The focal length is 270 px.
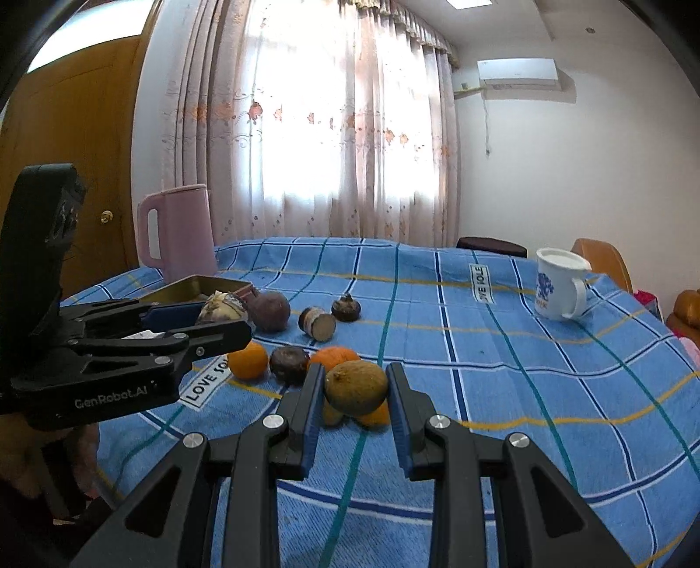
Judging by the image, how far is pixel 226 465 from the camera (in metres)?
0.062

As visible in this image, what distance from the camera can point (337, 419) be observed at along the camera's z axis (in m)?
0.183

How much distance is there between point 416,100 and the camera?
1.685m

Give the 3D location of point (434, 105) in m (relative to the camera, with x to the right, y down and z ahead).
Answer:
(0.714, -1.705, 1.803)

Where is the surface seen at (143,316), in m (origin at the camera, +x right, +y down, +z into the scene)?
(-0.138, 0.010, 0.137)

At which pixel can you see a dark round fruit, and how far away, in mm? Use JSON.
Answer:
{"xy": [289, 364], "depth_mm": 227}

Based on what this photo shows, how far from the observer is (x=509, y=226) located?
2.138 metres

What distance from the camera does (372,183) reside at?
1.609m

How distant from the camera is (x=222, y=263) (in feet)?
1.992

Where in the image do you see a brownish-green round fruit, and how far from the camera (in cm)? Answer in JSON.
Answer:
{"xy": [357, 387], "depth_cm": 10.1}

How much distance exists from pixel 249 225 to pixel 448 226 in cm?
185.2

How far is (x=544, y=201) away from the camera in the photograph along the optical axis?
181.3 cm

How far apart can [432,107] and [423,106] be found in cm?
14.7

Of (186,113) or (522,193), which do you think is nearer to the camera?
(186,113)

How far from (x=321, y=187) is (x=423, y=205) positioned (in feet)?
3.336

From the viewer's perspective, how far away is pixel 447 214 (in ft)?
7.591

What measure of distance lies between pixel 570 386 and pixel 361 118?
1.693 metres

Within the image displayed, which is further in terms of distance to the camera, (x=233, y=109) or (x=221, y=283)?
(x=233, y=109)

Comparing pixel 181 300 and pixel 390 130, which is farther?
pixel 390 130
